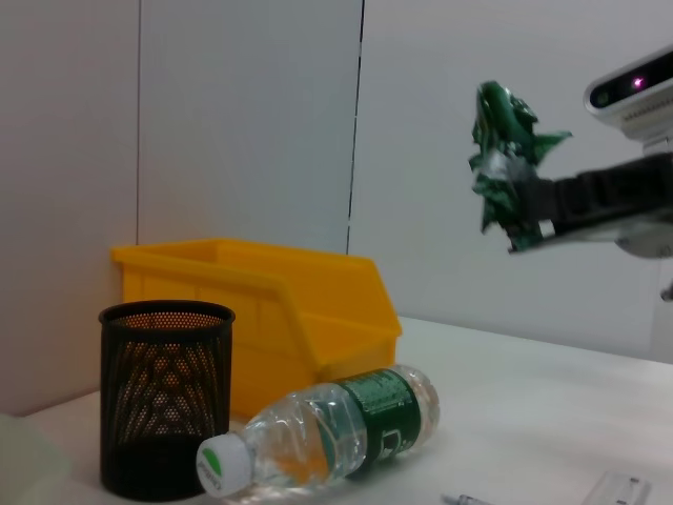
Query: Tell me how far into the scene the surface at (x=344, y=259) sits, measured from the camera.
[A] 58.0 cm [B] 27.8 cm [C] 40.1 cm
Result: [A]
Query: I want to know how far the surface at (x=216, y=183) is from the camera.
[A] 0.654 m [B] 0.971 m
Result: [A]
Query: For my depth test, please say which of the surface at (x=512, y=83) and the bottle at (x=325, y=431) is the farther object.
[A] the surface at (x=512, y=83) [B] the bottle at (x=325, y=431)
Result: [A]
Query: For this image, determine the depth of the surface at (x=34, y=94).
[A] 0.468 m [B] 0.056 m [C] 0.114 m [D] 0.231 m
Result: [A]
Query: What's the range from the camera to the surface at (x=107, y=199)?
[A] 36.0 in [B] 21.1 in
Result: [B]
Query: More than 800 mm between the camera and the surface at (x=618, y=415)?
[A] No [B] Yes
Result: [A]
